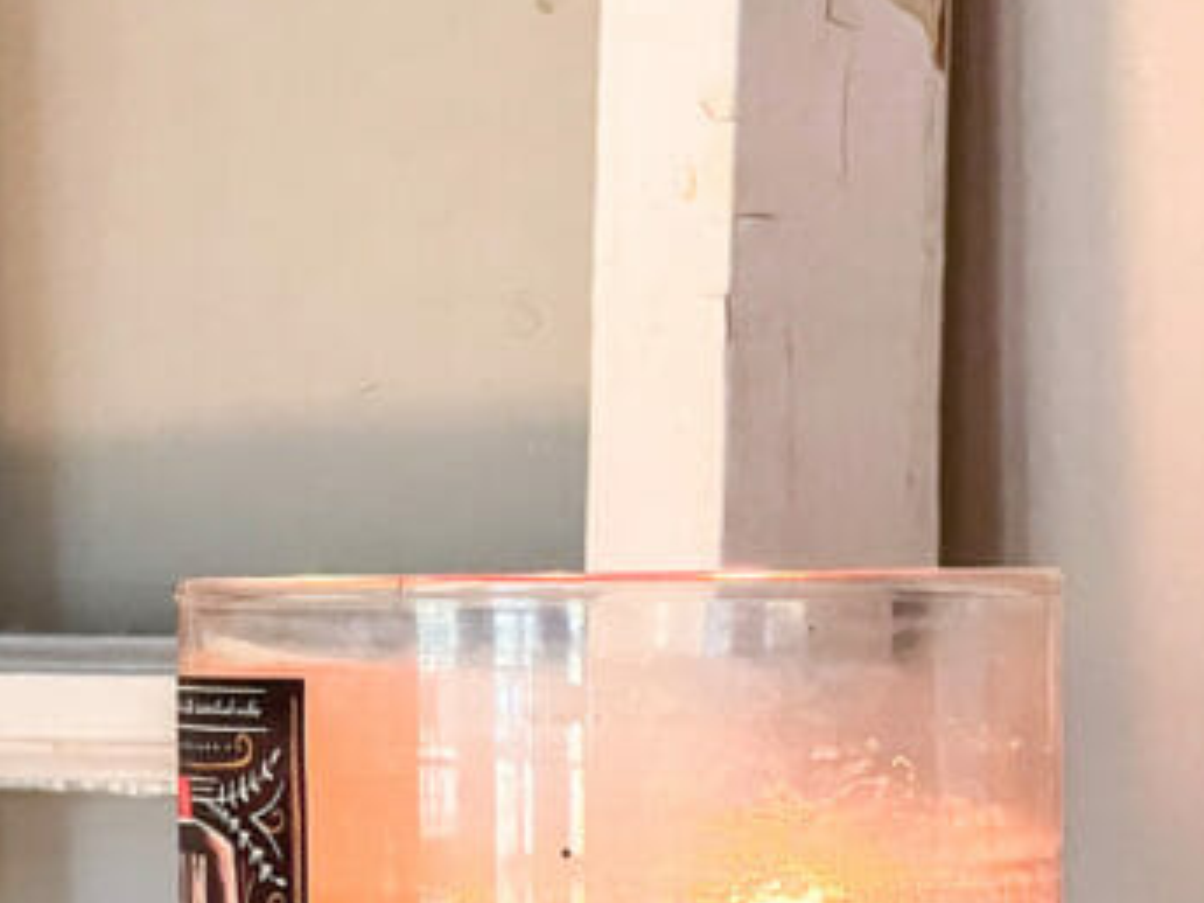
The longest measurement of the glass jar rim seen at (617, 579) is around ten centimetres.
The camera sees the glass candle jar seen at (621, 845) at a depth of sixty-two centimetres.
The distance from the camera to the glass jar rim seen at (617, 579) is sixty-three centimetres.
